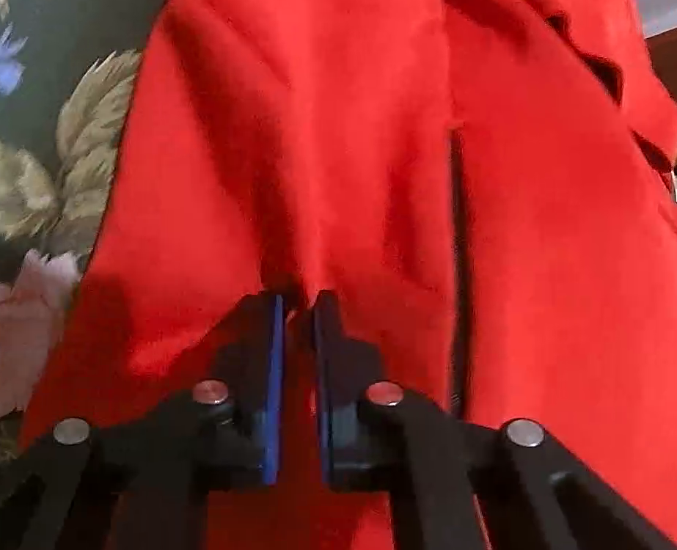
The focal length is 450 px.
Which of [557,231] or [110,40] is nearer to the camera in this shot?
[110,40]

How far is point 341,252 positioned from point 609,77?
0.206 meters

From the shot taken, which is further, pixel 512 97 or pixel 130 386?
pixel 512 97

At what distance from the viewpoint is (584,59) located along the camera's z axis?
18.6cm

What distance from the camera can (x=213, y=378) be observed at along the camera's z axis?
8.1cm

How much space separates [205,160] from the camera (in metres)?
0.100

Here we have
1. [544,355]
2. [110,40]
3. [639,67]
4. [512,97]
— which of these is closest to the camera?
[110,40]

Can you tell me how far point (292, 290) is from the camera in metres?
0.107

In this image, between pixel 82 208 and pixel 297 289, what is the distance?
2.11 inches

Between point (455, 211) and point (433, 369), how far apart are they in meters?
0.046

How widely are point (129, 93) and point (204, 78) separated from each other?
0.73 inches

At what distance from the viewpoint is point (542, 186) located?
134 mm

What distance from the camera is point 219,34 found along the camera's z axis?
0.303 ft

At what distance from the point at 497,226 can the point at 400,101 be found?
0.155ft

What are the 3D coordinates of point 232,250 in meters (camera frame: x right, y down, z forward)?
(-0.025, -0.006, 0.104)

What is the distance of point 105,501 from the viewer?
6.0 centimetres

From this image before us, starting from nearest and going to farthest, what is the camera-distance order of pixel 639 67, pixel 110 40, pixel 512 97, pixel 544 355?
pixel 110 40 < pixel 544 355 < pixel 512 97 < pixel 639 67

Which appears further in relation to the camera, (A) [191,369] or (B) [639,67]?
(B) [639,67]

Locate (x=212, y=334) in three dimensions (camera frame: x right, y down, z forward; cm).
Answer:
(-2.8, 1.4, 10.0)

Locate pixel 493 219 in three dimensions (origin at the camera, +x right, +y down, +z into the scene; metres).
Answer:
(0.045, -0.015, 0.125)

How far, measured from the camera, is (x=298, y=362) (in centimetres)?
10.5

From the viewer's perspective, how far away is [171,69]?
94mm
